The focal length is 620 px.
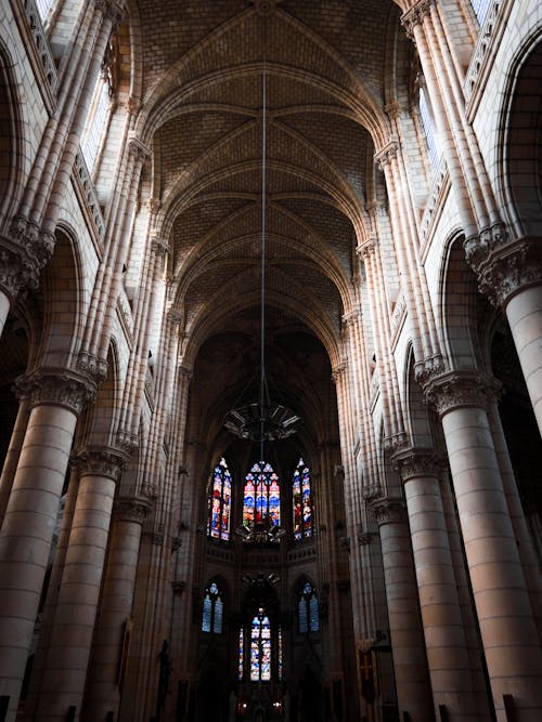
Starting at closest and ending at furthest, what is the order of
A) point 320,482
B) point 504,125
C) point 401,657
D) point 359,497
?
point 504,125 → point 401,657 → point 359,497 → point 320,482

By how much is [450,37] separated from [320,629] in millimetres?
32467

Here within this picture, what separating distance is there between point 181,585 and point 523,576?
20.7m

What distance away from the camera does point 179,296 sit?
25.3 m

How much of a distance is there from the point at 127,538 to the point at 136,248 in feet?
28.7

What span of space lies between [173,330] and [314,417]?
14166 mm

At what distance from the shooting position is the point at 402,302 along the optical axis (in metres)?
16.3

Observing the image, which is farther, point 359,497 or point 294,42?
point 359,497

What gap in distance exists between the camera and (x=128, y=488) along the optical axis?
58.0 ft

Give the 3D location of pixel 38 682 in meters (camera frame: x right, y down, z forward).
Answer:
(-4.38, 6.07, 11.72)

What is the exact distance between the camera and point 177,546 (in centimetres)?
2431

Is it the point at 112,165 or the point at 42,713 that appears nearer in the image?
the point at 42,713

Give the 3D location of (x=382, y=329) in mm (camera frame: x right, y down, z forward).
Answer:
(3212, -909, 17969)

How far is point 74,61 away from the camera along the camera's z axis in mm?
11641

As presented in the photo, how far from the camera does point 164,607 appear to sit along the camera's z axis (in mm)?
20219

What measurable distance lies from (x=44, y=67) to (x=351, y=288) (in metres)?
16.6

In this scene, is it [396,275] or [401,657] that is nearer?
[401,657]

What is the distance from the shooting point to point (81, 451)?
1433 cm

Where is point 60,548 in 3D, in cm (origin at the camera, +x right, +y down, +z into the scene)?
(-462, 411, 1363)

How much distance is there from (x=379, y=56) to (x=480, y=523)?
575 inches

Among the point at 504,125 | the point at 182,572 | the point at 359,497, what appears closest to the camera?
the point at 504,125

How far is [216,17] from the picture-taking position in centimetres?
1831

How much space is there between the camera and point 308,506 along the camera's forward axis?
4162cm
